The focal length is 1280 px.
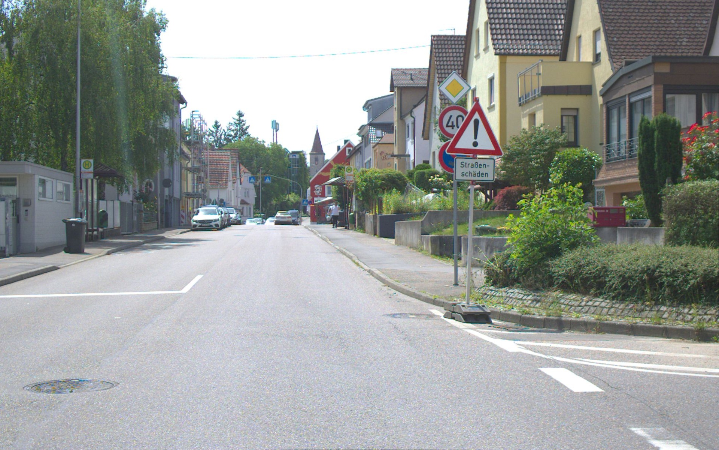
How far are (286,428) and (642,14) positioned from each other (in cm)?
3688

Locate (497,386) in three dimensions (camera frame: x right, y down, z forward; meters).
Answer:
(1.17, 1.37, 10.68)

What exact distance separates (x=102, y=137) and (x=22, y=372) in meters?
40.3

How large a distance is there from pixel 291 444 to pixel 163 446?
2.59 ft

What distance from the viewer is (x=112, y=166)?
51161 mm

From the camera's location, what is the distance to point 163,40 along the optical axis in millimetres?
59161

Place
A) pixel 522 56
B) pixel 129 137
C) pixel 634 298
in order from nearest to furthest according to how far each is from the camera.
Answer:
pixel 634 298 < pixel 129 137 < pixel 522 56

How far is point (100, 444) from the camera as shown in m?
7.96

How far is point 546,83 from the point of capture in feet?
161

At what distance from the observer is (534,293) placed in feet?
59.4

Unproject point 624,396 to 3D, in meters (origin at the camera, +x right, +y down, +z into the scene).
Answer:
(2.09, 1.36, 10.02)

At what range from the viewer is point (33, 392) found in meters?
10.2

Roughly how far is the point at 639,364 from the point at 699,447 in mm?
4240

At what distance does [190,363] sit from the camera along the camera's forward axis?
468 inches

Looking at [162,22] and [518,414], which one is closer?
[518,414]

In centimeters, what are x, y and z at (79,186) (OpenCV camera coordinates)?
(-1026, -124, 4743)

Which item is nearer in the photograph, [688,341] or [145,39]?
[688,341]

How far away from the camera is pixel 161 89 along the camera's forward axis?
52.4 m

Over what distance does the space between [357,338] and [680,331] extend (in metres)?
3.75

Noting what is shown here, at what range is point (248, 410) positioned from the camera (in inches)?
366

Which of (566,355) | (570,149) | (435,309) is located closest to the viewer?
(566,355)

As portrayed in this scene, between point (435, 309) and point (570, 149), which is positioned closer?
point (435, 309)

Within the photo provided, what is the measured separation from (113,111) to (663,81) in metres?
24.2
